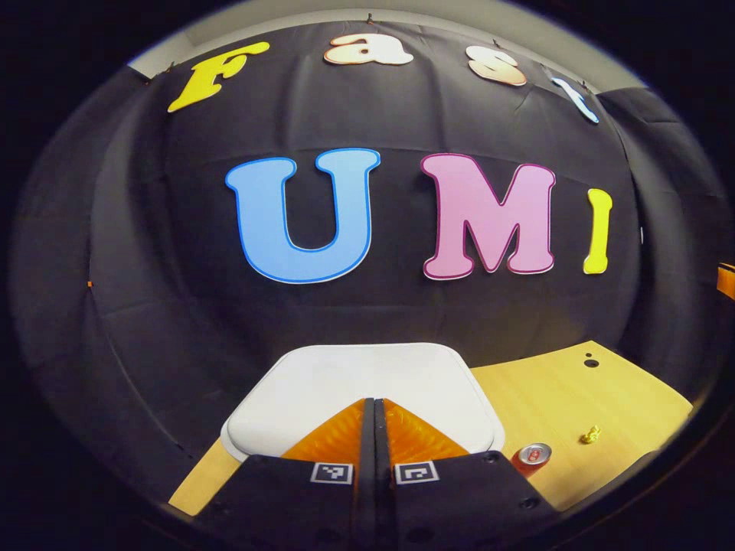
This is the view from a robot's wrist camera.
**Question:** How far off is the spot at pixel (452, 392) from whoever took this picture (meters)? Use a full sentence.
**Answer:** The spot at pixel (452, 392) lies at roughly 0.178 m from the camera.

**Question:** For the log: distance between the spot at pixel (540, 159) and the spot at pixel (452, 392) (meters)? Use a full sentence.
**Answer:** The segment joining the spot at pixel (540, 159) and the spot at pixel (452, 392) has a length of 0.620 m.

**Question:** Which is the more distant of the spot at pixel (540, 159) and the spot at pixel (217, 382)? Use a full sentence.
**Answer:** Between the spot at pixel (540, 159) and the spot at pixel (217, 382), the one lying at greater depth is the spot at pixel (217, 382).

**Question:** Compute the depth of the spot at pixel (206, 182) in camera coordinates. (in meters) Use a full sentence.
**Answer:** From the lens, the spot at pixel (206, 182) is about 0.433 m away.

**Question:** Determine whether the spot at pixel (292, 139) is positioned at a distance of less than 0.7 m from the camera.
**Answer:** yes

